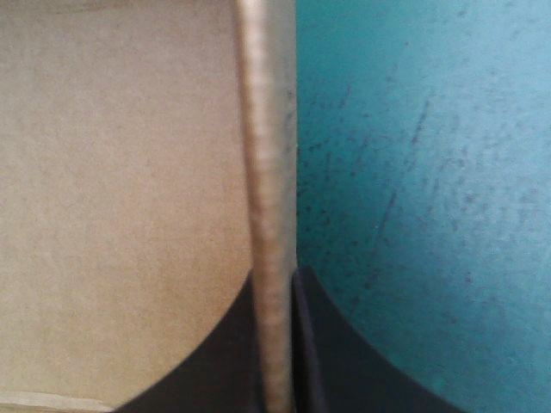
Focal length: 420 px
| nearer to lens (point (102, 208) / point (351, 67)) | point (102, 208) |
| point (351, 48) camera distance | 27.0 centimetres |
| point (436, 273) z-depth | 21.9 centimetres |
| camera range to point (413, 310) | 22.0 centimetres |
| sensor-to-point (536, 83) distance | 22.2 centimetres |
